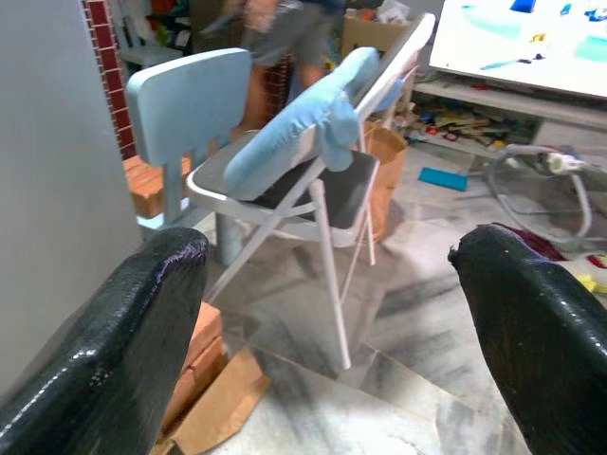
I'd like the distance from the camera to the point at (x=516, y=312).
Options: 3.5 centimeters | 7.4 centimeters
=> 7.4 centimeters
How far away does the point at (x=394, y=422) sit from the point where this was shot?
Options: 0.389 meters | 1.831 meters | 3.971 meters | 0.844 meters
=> 0.844 meters
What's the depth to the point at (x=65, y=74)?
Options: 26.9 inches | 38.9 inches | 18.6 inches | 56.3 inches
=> 18.6 inches
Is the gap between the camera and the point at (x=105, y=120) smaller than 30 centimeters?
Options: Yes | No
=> No
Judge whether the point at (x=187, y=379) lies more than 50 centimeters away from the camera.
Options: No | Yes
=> Yes
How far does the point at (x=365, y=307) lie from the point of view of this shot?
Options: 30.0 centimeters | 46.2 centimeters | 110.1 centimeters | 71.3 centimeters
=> 110.1 centimeters
